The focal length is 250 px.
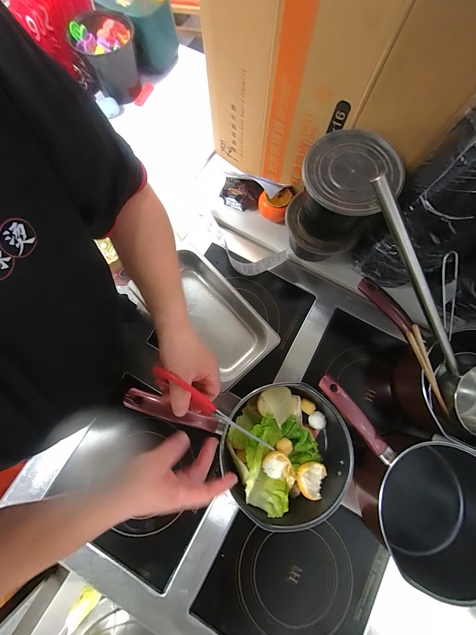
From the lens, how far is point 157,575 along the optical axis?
0.482 metres

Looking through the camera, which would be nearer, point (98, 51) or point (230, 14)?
point (230, 14)

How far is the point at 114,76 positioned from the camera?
28.19 inches

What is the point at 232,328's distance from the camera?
598 mm

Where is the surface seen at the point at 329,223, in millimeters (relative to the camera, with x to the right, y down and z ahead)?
(196, -200, 524)

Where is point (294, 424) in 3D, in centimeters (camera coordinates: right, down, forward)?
(11.4, 21.8, 49.7)

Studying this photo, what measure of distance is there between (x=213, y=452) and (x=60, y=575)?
0.878m

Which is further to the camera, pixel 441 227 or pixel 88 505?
pixel 441 227

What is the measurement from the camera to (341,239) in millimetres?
525

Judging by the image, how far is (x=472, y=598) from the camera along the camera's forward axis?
0.399 meters

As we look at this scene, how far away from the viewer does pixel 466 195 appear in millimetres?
342

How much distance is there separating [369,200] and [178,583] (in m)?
0.789

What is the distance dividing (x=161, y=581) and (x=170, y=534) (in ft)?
0.231

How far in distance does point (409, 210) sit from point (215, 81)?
474mm

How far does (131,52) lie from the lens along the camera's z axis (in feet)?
2.247

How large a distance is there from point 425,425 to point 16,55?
803 mm

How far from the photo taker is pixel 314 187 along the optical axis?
429 millimetres

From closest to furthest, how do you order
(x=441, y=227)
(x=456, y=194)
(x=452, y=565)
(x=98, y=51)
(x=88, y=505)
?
1. (x=88, y=505)
2. (x=456, y=194)
3. (x=441, y=227)
4. (x=452, y=565)
5. (x=98, y=51)

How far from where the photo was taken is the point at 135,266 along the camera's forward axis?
1.134 feet

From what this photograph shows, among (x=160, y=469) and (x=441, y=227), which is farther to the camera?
(x=441, y=227)

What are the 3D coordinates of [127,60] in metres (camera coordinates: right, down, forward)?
(-0.315, -0.732, 0.700)

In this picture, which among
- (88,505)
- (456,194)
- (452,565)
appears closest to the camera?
(88,505)

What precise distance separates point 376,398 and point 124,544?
0.673 m
